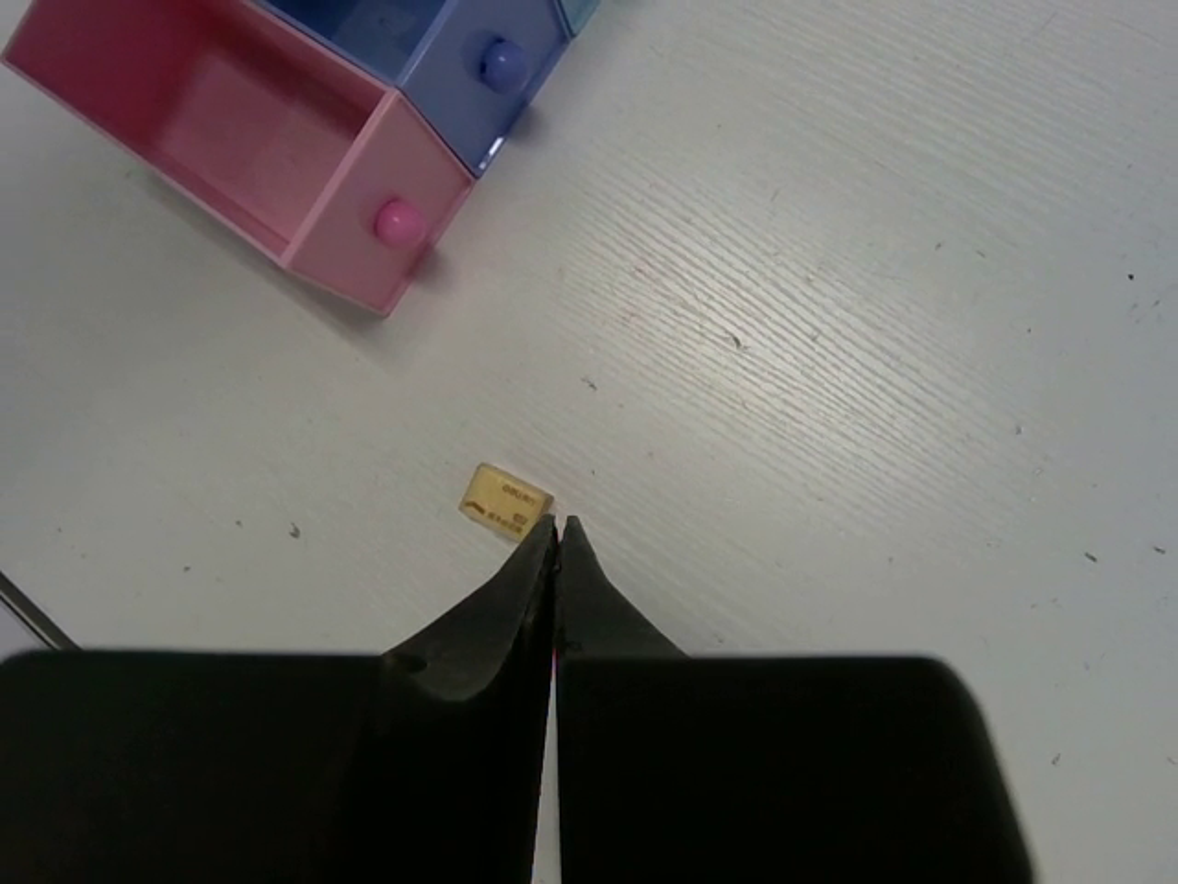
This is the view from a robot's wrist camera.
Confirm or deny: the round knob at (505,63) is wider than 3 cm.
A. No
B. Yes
A
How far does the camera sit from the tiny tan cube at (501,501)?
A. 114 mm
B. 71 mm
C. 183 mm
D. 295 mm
D
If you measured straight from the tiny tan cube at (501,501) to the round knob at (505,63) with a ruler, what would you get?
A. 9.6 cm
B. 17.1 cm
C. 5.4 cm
B
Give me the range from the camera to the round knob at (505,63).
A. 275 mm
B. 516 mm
A
